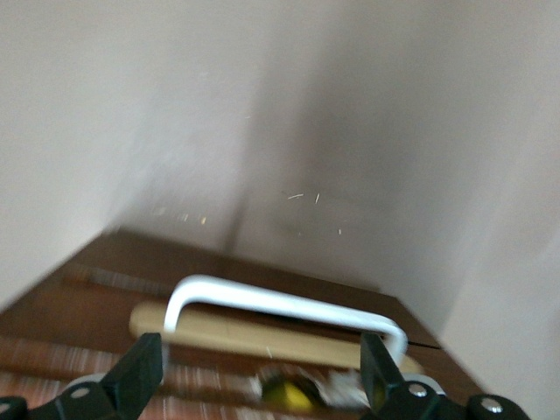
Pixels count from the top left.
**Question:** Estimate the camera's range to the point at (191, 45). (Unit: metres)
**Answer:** Approx. 0.319 metres.

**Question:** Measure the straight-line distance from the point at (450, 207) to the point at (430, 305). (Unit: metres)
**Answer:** Approx. 0.127 metres.

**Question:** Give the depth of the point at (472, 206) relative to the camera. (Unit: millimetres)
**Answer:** Approx. 401 millimetres.

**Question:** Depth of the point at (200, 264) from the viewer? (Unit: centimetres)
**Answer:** Approx. 31.9 centimetres.

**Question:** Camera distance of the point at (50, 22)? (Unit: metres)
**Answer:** Approx. 0.299 metres.

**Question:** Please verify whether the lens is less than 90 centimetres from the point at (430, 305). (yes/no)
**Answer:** Yes.

